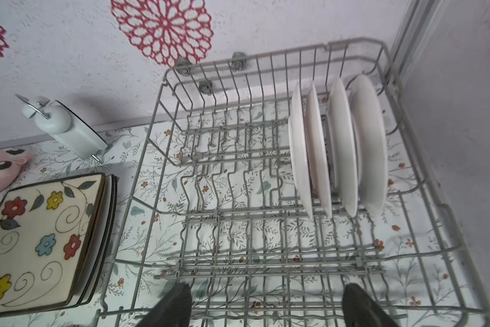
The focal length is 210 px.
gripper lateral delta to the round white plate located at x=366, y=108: 106 mm to the right
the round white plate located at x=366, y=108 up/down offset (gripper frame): 52 mm up
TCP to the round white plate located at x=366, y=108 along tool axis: 159 mm
